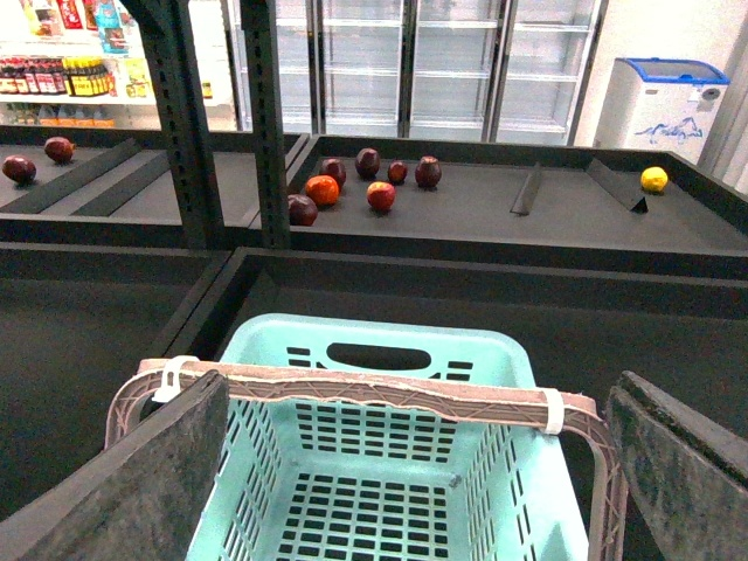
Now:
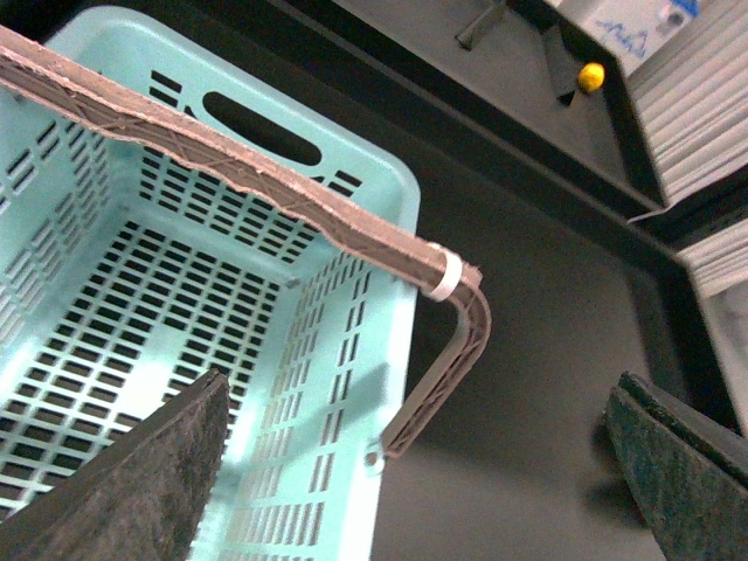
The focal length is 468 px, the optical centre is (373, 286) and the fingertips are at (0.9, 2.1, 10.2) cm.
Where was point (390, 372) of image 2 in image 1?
[563, 530]
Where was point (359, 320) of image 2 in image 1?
[521, 490]
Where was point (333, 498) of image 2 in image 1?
out of view
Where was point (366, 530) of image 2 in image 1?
out of view
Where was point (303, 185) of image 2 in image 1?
[406, 382]
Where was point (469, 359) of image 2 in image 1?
[621, 482]
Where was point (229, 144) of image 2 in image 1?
[346, 375]
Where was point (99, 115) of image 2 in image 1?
[263, 390]
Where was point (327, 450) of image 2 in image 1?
out of view
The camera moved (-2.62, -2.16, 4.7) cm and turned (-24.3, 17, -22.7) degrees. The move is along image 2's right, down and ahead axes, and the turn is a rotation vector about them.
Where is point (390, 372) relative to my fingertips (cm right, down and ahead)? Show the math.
Same point in image 1: (563, 530)
Lens distortion: too large to triangulate
Estimated depth ≈ 30.6 cm
Right of the camera = (x - centre x) · depth / focal length = (390 - 373) · 30.6 / 468 = 1.1 cm
Down from the camera = (y - centre y) · depth / focal length = (372 - 286) · 30.6 / 468 = 5.6 cm
From the fingertips = (right, down, depth) - fingertips = (1.1, 5.6, 30.6) - (0.9, 2.1, 10.2) = (0.2, 3.5, 20.4) cm
Between the fingers? no
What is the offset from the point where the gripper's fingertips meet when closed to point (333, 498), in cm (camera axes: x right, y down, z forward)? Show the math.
Same point in image 1: out of view, so can't triangulate
Estimated depth ≈ 28.2 cm
Right of the camera = (x - centre x) · depth / focal length = (333 - 373) · 28.2 / 468 = -2.4 cm
Down from the camera = (y - centre y) · depth / focal length = (498 - 286) · 28.2 / 468 = 12.8 cm
From the fingertips = (right, down, depth) - fingertips = (-2.4, 12.8, 28.2) - (0.9, 2.1, 10.2) = (-3.3, 10.7, 18.0) cm
Between the fingers? no
